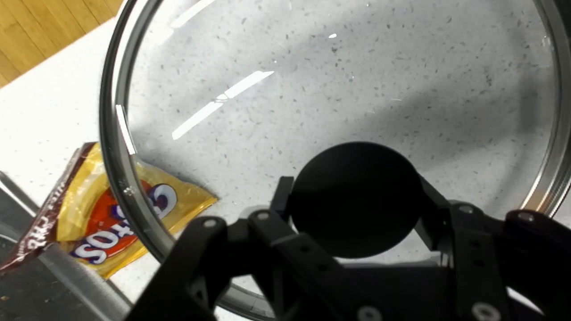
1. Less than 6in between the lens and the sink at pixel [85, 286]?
no
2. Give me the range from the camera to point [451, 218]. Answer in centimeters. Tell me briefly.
In camera coordinates, point [451, 218] has a depth of 11cm.
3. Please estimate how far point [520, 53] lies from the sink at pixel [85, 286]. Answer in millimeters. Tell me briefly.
The distance separating point [520, 53] and the sink at pixel [85, 286] is roughly 405mm.
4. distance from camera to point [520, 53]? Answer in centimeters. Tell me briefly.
Looking through the camera, point [520, 53] is about 21cm away.
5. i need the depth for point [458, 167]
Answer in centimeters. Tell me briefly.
Point [458, 167] has a depth from the camera of 24cm.
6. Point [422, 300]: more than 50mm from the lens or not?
yes
